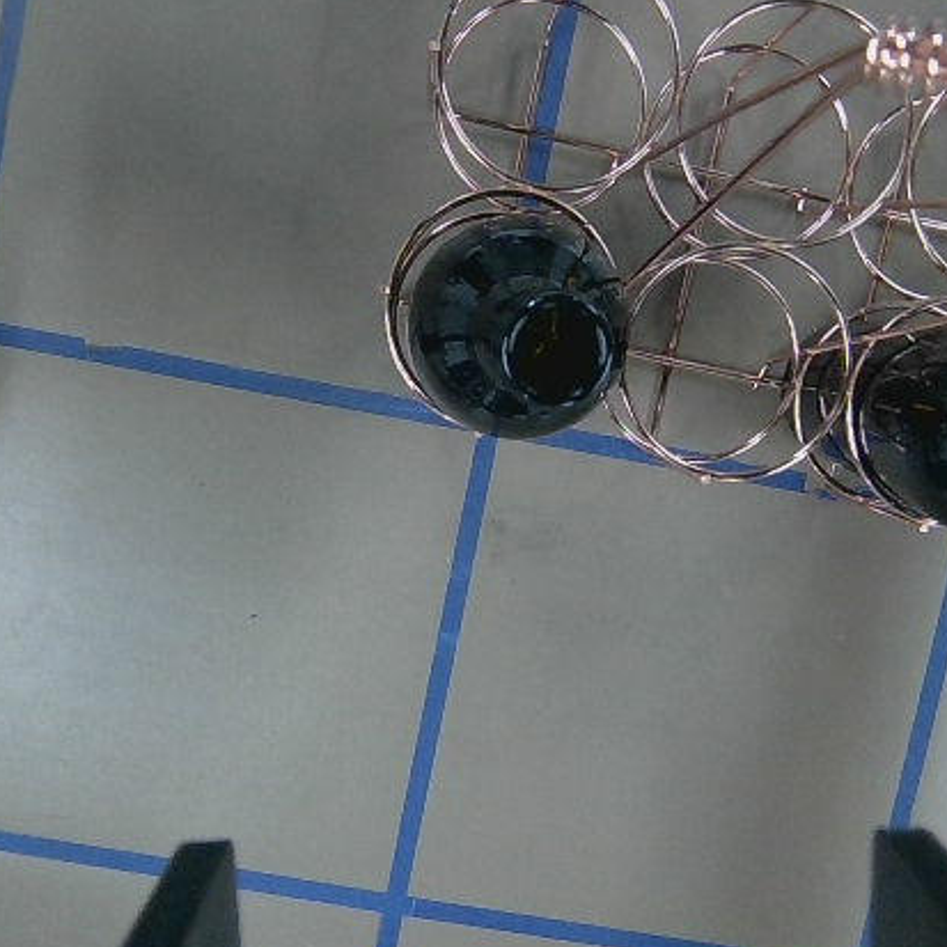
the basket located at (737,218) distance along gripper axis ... 34 centimeters
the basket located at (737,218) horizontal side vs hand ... right
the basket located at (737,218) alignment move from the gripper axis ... 11 centimeters to the right, then 14 centimeters up
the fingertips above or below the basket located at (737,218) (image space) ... below
